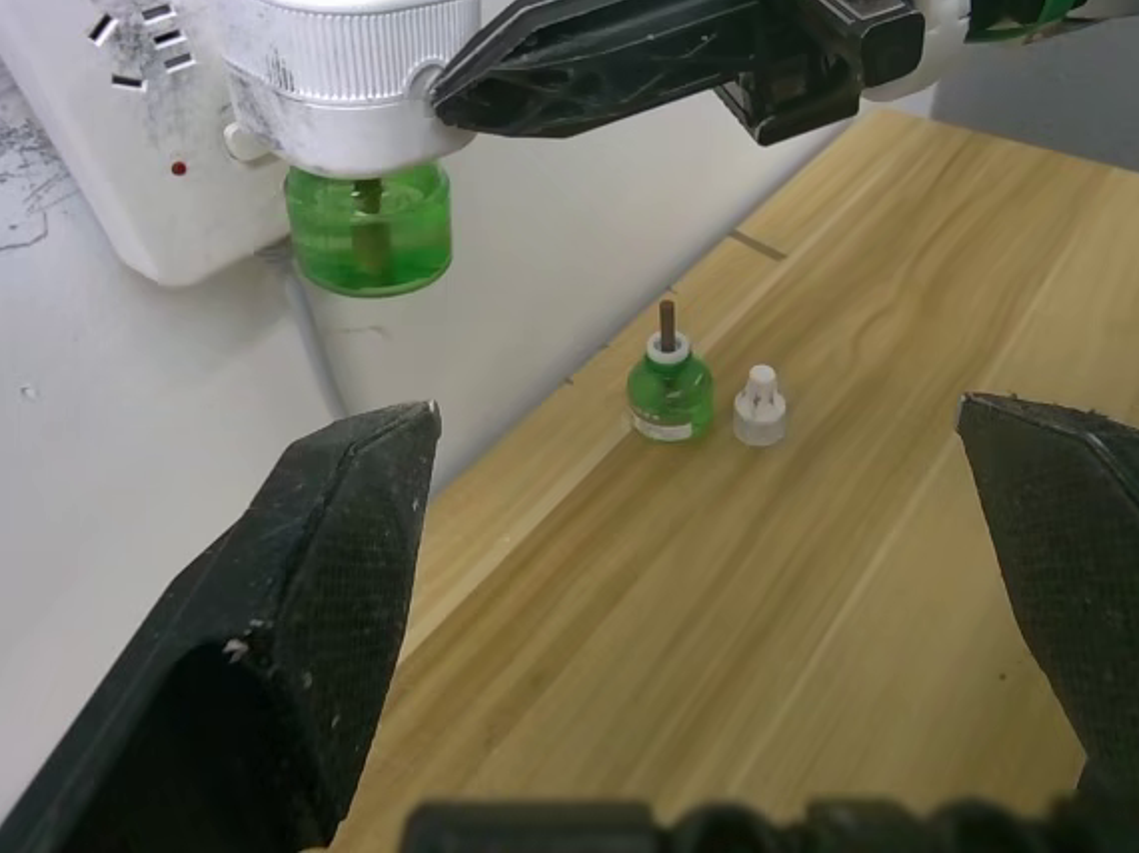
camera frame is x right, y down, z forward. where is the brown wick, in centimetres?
[1.6, -2.2, 38.8]
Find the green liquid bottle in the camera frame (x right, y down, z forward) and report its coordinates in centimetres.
[-6.7, -3.5, 19.9]
